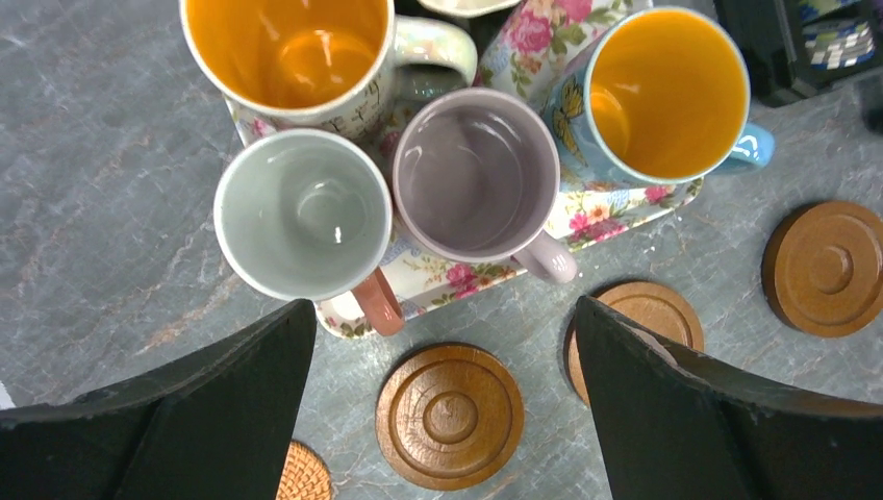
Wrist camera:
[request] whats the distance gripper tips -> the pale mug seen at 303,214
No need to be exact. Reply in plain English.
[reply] That's about 7 in.
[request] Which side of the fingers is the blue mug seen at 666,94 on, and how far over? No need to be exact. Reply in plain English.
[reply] Best guess: 5 in right.
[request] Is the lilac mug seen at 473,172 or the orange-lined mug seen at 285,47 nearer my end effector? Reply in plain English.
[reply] That's the lilac mug.
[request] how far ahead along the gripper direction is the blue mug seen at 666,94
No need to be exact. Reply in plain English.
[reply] I'd say 6 in.
